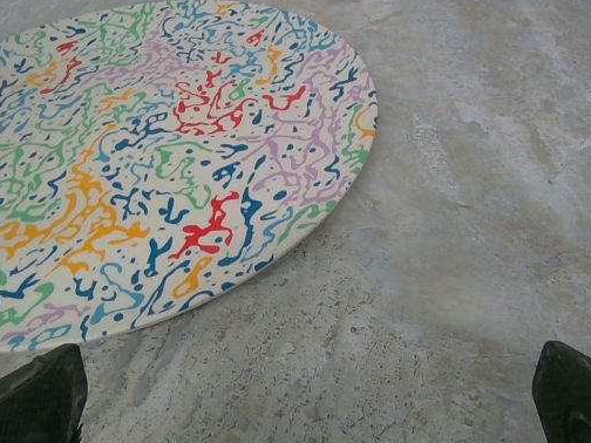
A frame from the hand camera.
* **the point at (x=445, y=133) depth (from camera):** 21cm
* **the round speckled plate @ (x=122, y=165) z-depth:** 21cm
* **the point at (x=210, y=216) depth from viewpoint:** 18cm
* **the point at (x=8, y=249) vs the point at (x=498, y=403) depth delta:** 5cm
